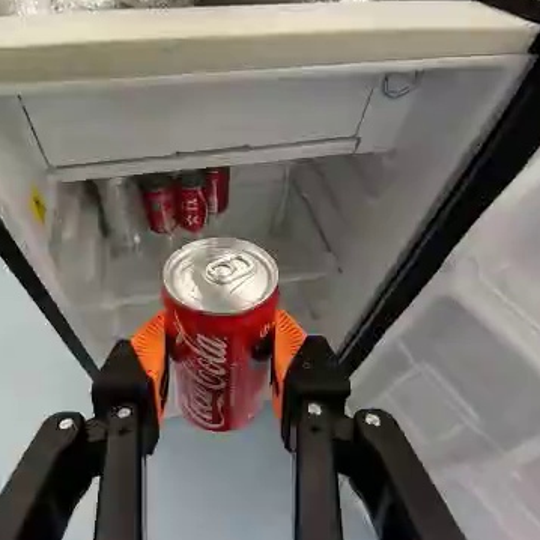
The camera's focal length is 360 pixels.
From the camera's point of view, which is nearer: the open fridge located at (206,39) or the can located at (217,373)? the can
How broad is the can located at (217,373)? roughly 4.1 centimeters
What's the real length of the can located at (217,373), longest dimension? roughly 8.5 centimeters
